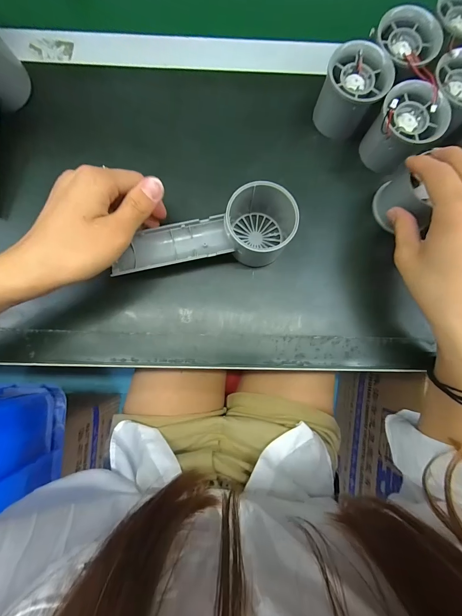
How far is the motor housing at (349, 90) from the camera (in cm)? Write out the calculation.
Opposite edges: (382, 48), (316, 129)
Actual size ≈ 9.5 cm
Size in pixels = sqrt((382 - 316)^2 + (129 - 48)^2) = 104 px
Focal length ≈ 290 px
Distance = focal length * actual size / size in pixels = 290 * 9.5 / 104 = 26.5 cm
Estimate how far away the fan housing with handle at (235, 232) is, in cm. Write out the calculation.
Opposite edges: (111, 275), (293, 196)
Actual size ≈ 17.0 cm
Size in pixels = sqrt((293 - 111)^2 + (275 - 196)^2) = 198 px
Distance = focal length * actual size / size in pixels = 290 * 17.0 / 198 = 24.9 cm
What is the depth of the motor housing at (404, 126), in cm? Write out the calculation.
Opposite edges: (429, 83), (379, 174)
Actual size ≈ 9.3 cm
Size in pixels = sqrt((429 - 379)^2 + (174 - 83)^2) = 104 px
Distance = focal length * actual size / size in pixels = 290 * 9.3 / 104 = 25.9 cm
